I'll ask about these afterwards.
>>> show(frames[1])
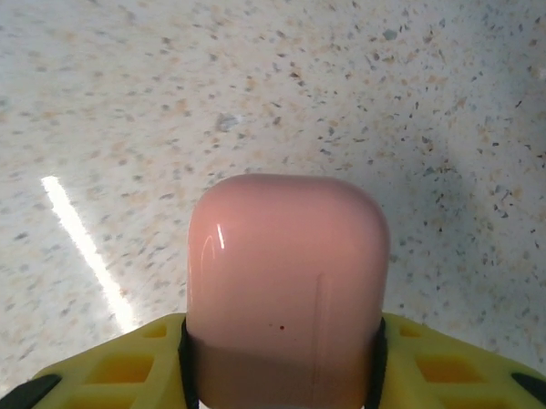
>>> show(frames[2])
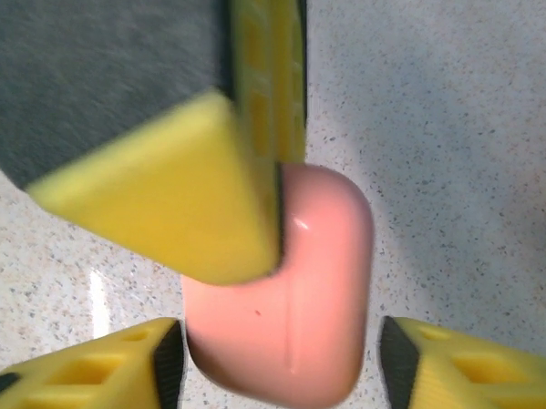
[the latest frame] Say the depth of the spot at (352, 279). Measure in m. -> 0.07 m.
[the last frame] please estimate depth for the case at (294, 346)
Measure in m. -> 0.07 m.
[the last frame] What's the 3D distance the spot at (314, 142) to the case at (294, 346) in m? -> 0.25 m.
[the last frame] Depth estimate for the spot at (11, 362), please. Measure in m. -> 0.25 m.
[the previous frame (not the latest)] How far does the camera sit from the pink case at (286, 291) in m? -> 0.07 m.
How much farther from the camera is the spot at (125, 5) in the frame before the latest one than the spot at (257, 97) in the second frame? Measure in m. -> 0.08 m.
